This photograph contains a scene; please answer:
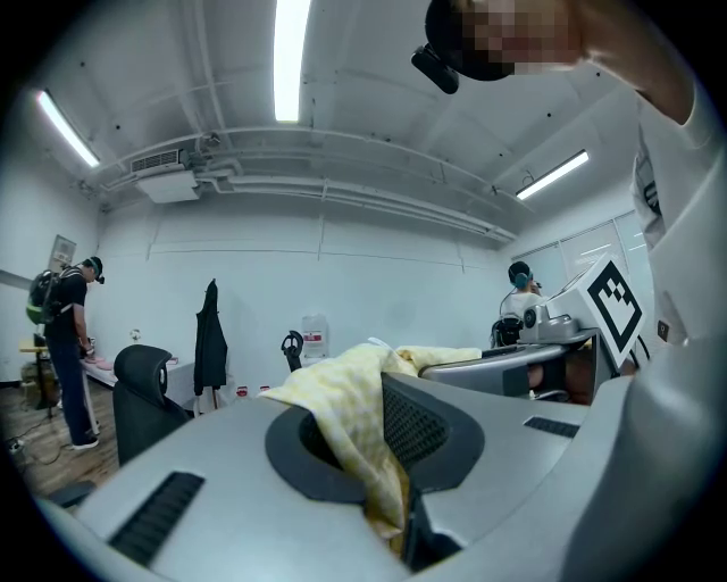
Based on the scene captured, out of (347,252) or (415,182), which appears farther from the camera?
(415,182)

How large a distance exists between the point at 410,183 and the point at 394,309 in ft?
6.915

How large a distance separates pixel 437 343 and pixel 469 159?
297.3 cm

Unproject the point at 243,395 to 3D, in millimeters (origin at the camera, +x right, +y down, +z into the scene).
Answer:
(-1212, 1074, 1359)

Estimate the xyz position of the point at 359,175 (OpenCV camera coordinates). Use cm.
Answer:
(-6.5, -173.7, 234.8)

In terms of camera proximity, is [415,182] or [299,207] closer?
[299,207]

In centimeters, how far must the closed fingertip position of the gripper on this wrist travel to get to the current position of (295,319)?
192.3

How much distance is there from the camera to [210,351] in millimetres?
1238

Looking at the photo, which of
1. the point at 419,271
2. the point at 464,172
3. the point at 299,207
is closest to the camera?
the point at 464,172

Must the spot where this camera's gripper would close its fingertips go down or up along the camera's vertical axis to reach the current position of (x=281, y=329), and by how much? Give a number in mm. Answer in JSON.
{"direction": "down", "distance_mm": 395}

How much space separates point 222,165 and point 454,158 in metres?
3.247

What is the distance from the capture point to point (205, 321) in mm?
1303

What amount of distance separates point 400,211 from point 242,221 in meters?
2.095

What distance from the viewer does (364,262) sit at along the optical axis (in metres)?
2.233

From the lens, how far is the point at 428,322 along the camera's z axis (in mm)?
2303

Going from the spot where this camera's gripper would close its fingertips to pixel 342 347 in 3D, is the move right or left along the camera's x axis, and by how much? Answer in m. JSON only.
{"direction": "left", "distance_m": 0.255}

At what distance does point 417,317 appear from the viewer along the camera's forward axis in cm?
227.2

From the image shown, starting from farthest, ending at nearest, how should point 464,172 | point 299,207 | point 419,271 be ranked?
point 419,271, point 299,207, point 464,172

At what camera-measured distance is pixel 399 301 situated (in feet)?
7.363

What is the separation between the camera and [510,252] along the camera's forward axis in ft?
9.336

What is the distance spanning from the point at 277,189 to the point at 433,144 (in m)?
2.239

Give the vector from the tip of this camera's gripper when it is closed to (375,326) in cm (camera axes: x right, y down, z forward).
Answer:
(13.6, 41.7, 197.8)

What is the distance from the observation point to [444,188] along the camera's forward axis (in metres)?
2.752

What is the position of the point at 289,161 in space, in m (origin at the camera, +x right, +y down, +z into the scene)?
(-1.060, -1.807, 1.998)

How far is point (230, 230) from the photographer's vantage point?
71.68 inches

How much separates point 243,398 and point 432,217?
10.420 ft
